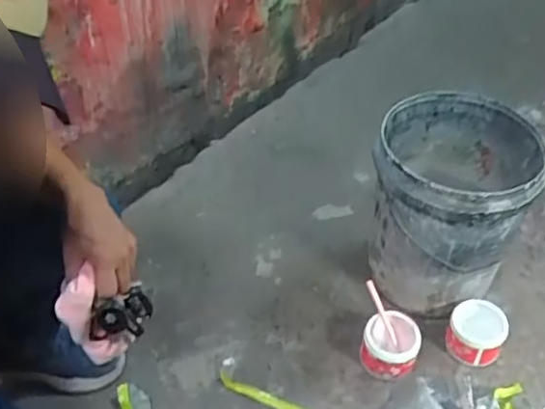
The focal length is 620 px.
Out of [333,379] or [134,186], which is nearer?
[333,379]

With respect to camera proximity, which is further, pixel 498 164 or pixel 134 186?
pixel 134 186

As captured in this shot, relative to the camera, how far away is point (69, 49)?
59.59 inches

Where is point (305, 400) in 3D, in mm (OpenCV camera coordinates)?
(63, 376, 1195)

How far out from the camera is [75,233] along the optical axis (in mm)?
778

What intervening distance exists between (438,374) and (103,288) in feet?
2.427

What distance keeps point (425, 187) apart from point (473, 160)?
346mm

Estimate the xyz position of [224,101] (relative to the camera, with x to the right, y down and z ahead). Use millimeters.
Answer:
(-161, -343, 2084)

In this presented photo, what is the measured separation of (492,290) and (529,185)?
0.348 meters

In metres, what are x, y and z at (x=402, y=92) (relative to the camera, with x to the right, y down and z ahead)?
(0.437, -0.377, 2.098)

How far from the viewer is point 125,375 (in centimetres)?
120.7

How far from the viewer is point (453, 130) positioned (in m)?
1.297

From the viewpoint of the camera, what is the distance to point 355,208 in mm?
1555

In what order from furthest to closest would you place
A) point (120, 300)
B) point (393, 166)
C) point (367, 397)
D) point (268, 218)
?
point (268, 218) → point (367, 397) → point (393, 166) → point (120, 300)

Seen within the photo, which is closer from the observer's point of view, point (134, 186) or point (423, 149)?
point (423, 149)

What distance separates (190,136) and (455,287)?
1053 mm

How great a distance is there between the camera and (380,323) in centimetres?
125.1

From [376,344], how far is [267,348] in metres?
0.220

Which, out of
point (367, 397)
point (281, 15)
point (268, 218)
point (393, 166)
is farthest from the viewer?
point (281, 15)

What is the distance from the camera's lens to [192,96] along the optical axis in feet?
6.093

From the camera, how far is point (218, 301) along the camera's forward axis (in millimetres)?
1380

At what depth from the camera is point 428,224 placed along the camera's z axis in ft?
3.680

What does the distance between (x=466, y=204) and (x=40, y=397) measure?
0.852 m
